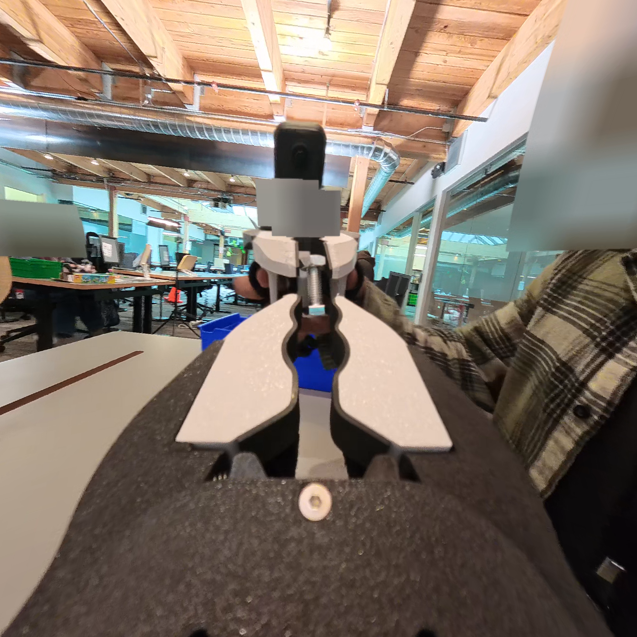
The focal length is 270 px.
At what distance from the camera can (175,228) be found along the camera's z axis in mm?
3007

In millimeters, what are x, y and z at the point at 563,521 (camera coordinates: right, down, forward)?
(210, 174, 229)

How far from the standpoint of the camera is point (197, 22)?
108.18 inches

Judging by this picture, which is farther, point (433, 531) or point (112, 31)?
point (112, 31)

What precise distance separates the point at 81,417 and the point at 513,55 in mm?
3975

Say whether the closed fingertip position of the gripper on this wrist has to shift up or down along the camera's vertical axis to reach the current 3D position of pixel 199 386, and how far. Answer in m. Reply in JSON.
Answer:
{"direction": "down", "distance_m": 0.029}

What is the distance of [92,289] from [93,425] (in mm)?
2257

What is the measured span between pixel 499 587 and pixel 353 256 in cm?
14.0

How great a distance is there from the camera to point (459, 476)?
0.189ft

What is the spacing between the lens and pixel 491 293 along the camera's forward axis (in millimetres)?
3470

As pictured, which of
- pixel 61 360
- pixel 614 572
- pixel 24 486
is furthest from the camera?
pixel 61 360

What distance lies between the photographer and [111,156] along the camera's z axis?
421.7cm

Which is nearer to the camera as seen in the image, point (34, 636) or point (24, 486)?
point (34, 636)

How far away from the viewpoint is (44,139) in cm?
411.7

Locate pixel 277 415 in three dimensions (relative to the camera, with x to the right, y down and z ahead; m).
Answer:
(-0.010, 0.025, 0.069)

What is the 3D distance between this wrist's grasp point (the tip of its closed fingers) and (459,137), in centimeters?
451.2

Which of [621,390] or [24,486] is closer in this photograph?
[621,390]

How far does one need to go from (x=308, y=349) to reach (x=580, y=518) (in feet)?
0.889

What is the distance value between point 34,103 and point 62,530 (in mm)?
5637

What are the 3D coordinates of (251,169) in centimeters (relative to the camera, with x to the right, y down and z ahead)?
(-104.9, -233.3, 417.1)

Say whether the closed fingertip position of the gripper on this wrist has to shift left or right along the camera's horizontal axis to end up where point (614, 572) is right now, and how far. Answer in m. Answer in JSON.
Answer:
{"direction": "right", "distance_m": 0.215}

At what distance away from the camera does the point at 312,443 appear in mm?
367

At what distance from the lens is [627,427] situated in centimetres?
20.8

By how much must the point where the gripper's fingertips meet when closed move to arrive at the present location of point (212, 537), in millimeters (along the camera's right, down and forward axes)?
(-17, 46, -99)

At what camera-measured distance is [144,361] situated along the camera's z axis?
1.920 ft

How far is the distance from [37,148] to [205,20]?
3595 mm

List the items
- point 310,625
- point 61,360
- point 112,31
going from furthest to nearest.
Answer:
point 112,31 → point 61,360 → point 310,625
